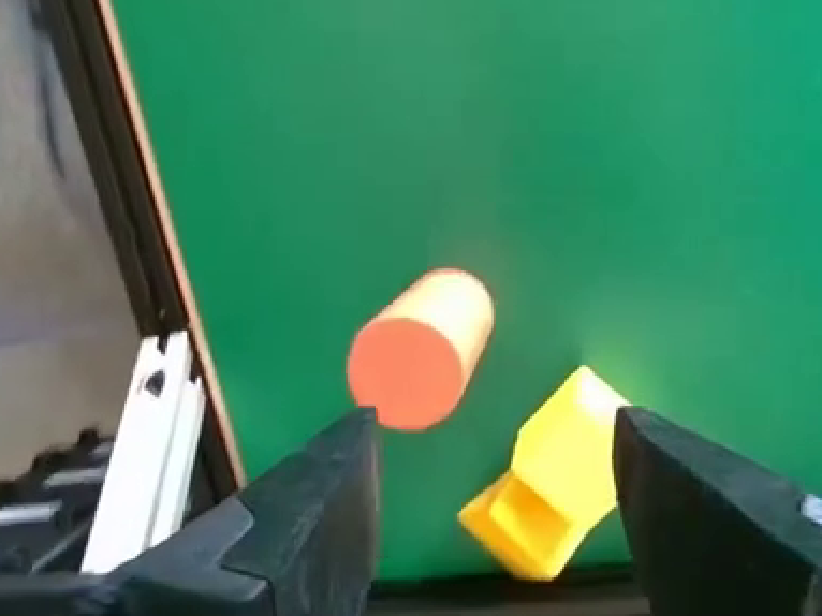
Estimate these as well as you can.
To drag a selection box from the center of the yellow block @ (x=544, y=479) to the center of the orange cylinder @ (x=421, y=348) in top-origin pixel coordinates, would the y displacement be positive or negative?
Answer: negative
After flipping this image so top swaps with bottom, is the yellow block @ (x=544, y=479) on the left or right?
Answer: right
With a gradient filter shading the upper part of the frame, which of the yellow block @ (x=544, y=479) or the orange cylinder @ (x=421, y=348) receives heavier shading?
Answer: the orange cylinder
To make the centring error on the yellow block @ (x=544, y=479) worse, should the camera be rotated right or left?
Answer: left
